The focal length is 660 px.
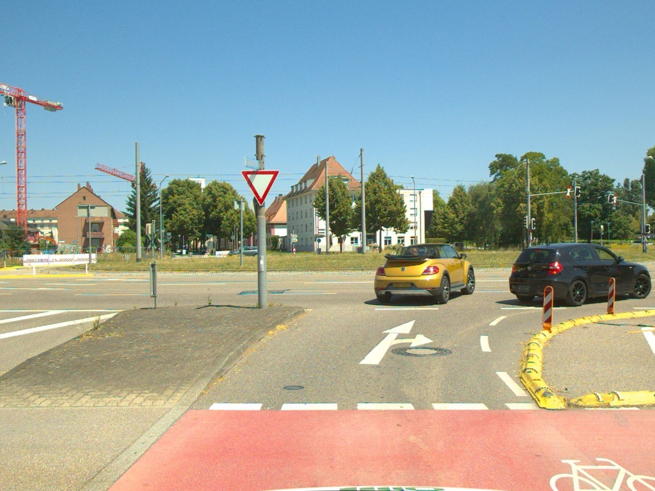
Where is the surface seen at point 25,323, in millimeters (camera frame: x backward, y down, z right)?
(-14560, 1594, -6506)

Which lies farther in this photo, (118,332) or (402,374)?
(118,332)

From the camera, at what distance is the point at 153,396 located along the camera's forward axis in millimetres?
6619

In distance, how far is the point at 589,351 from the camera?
8981 mm

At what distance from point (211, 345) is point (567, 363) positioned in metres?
4.68

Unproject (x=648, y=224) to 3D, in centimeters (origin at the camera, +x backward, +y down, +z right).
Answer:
(-7431, -234, 3682)

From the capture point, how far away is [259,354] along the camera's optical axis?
29.9 ft

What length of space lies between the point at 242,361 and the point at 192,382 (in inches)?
61.2

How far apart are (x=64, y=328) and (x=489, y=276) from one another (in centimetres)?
1587

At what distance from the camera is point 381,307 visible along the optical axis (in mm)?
15640

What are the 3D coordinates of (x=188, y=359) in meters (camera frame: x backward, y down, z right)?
(-8.01, 1.30, -1.66)

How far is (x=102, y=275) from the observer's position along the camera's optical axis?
105 feet

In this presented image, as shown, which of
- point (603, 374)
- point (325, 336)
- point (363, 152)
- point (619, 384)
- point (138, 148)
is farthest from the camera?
point (363, 152)

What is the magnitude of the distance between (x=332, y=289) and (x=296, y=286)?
7.40ft

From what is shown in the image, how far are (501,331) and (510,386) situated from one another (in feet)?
14.0

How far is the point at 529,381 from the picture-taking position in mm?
7055

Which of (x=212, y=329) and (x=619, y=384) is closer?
(x=619, y=384)

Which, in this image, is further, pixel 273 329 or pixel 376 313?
pixel 376 313

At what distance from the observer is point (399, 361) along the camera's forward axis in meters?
8.41

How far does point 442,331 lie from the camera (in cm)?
1113

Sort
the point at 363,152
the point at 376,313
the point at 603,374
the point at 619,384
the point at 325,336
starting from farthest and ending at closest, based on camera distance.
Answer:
1. the point at 363,152
2. the point at 376,313
3. the point at 325,336
4. the point at 603,374
5. the point at 619,384

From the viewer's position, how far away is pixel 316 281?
2385 cm

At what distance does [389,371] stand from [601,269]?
6.95m
